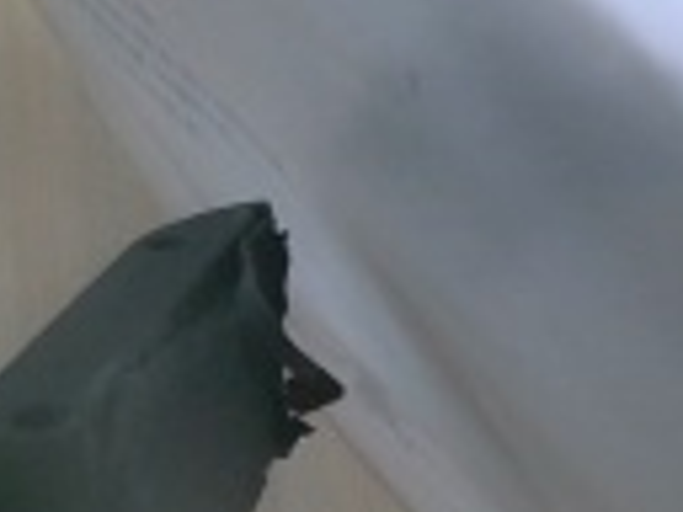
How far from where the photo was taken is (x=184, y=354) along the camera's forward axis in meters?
0.084

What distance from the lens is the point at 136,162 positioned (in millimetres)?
296

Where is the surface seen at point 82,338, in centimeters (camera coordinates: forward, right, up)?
(8.1, -1.6, -0.5)

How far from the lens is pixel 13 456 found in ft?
0.233

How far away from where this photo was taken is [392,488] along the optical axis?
0.823 feet

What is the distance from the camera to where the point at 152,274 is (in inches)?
3.57

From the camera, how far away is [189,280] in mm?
88

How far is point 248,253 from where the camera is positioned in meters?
0.096

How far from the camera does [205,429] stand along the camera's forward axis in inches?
3.43

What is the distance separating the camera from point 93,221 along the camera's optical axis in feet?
0.951
